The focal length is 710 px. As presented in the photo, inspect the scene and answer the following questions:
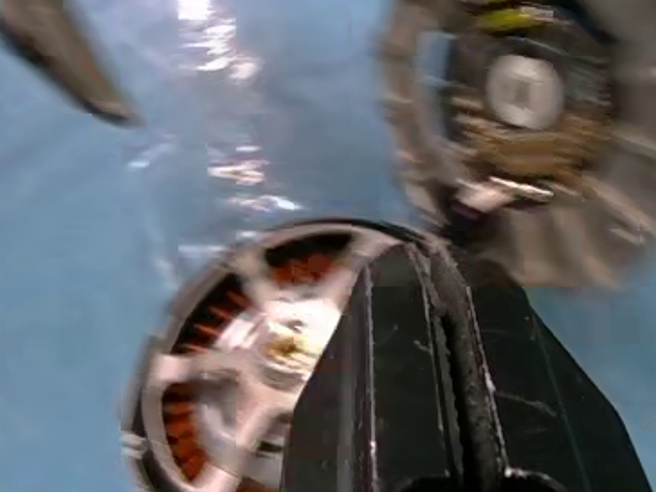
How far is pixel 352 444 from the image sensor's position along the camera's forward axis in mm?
64

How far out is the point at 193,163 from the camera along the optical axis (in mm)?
288

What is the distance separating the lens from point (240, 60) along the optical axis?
0.331 meters

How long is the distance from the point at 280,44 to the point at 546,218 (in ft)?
0.687

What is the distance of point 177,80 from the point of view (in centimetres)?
33.3

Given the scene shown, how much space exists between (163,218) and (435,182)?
0.129 meters

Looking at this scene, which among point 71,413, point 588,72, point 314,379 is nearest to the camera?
point 314,379

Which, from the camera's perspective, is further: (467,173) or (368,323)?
(467,173)

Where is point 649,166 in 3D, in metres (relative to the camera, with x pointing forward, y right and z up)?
(0.133, 0.061, 0.015)

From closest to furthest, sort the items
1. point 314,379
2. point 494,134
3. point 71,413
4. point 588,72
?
1. point 314,379
2. point 588,72
3. point 494,134
4. point 71,413

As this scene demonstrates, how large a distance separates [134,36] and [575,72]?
0.288 meters

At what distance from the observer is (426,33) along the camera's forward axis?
6.58 inches

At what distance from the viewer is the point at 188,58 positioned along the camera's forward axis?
34.5 centimetres

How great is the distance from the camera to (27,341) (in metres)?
0.247

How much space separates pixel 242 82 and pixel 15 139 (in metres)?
0.114

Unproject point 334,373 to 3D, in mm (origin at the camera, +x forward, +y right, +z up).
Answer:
(73, 1, -13)

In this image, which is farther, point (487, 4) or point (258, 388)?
point (258, 388)

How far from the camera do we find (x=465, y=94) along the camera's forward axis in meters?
0.166

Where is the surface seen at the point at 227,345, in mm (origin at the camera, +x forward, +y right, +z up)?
(188, -26, -26)

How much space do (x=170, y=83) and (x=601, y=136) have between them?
23.8cm

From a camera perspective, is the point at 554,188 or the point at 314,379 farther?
the point at 554,188

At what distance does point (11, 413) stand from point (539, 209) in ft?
0.570

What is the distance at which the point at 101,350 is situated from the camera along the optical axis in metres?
0.235
